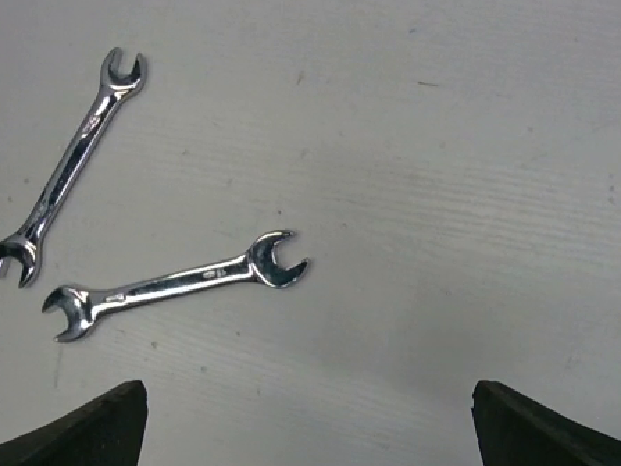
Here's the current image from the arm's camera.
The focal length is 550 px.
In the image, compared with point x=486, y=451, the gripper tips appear higher.
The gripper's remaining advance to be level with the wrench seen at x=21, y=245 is 156 millimeters.
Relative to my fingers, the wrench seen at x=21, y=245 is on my left.
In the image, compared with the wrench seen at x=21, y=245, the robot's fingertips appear lower.
